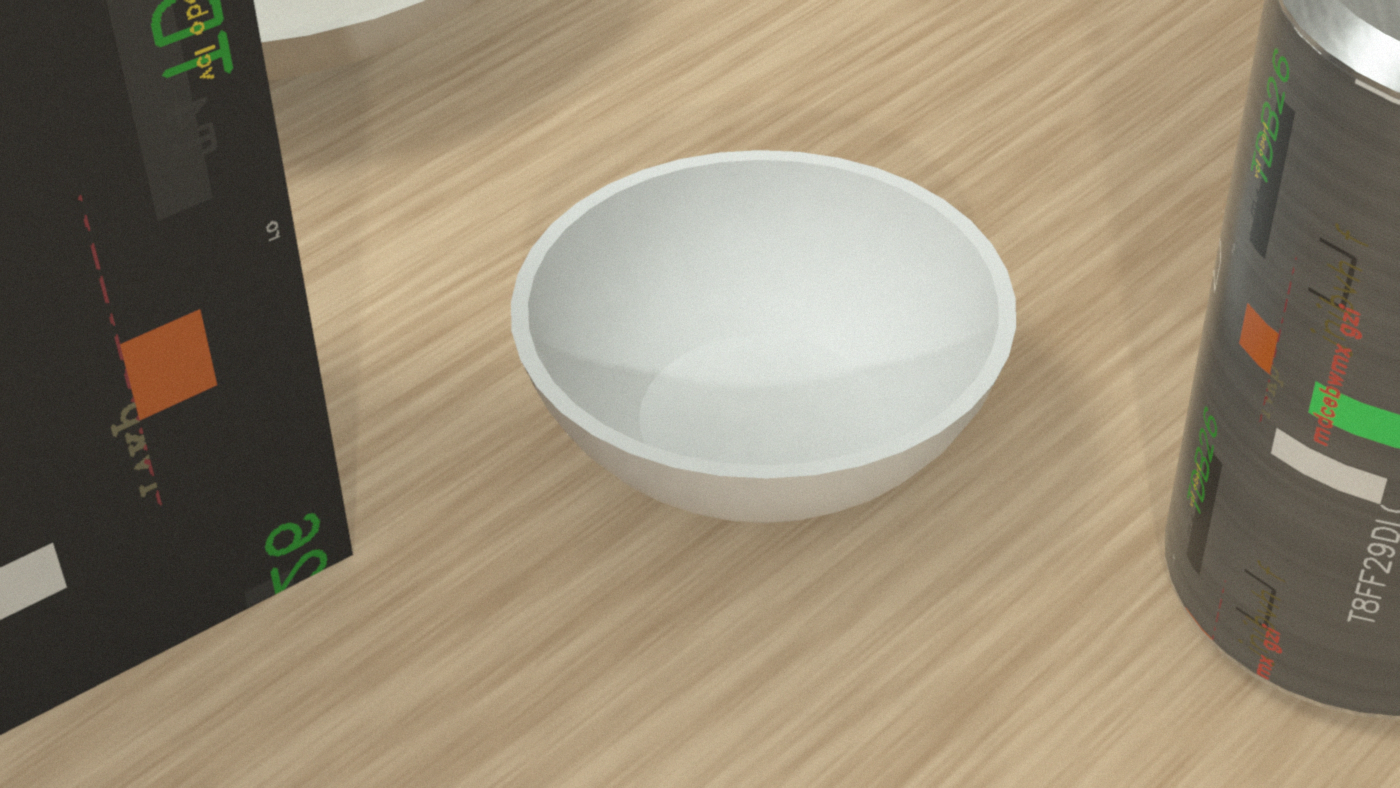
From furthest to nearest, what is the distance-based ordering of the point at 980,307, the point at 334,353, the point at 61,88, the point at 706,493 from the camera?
the point at 334,353 → the point at 980,307 → the point at 706,493 → the point at 61,88

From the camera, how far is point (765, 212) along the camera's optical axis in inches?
16.30

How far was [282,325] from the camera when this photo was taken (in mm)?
339

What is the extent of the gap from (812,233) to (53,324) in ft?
0.506

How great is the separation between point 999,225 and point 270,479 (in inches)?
6.54

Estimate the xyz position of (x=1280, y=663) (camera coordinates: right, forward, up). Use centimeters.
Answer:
(9.2, 34.5, -4.3)

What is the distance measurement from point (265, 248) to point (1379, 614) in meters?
0.177

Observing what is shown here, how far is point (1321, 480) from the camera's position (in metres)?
0.318

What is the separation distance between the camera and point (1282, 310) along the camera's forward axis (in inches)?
12.14

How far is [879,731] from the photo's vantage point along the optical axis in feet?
1.146

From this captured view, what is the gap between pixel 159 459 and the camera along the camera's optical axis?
1.111 ft

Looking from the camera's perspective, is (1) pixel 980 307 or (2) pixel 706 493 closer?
(2) pixel 706 493

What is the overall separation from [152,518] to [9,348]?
4.5cm

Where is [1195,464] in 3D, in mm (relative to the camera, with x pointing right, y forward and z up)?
(79, 346, -11)

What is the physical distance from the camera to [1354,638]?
33.4 centimetres

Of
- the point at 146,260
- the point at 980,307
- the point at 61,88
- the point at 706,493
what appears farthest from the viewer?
the point at 980,307

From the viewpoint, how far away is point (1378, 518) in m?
0.317

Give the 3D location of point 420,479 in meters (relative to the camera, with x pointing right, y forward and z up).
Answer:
(-0.051, 0.393, -0.015)

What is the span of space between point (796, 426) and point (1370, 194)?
0.444ft

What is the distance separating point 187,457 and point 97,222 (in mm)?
49

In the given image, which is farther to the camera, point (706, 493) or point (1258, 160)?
point (706, 493)

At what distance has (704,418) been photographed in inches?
15.67
